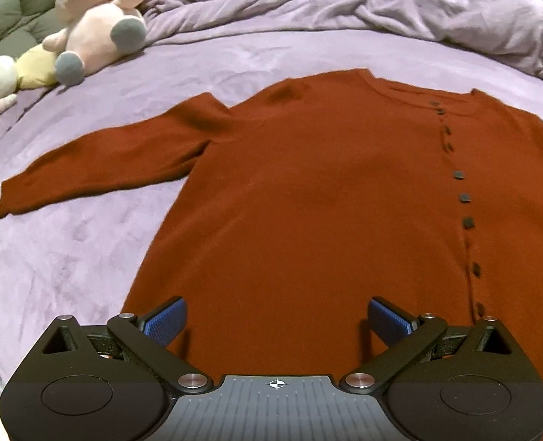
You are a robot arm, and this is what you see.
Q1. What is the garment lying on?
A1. A pale purple bed cover

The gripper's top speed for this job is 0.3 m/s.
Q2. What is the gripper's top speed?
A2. The gripper's top speed for this job is 0.3 m/s.

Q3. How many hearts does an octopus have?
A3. An octopus has three hearts.

Q4. What is the distance between the camera and the purple bed cover at (66, 253)? Give it in inches.
A4. Around 8.8 inches

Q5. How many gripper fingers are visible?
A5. Two gripper fingers

Q6. closer to camera: the point at (493, 152) or the rumpled purple duvet at (387, 14)?
A6. The point at (493, 152)

Q7. What is the distance between the rumpled purple duvet at (387, 14) and the rust-red buttoned cardigan at (313, 207), measured point to point? Give it in inches.
A7. Around 23.6 inches

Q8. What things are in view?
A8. A rust-coloured buttoned garment, a pale purple bed cover, soft toys and a black two-fingered gripper are in view.

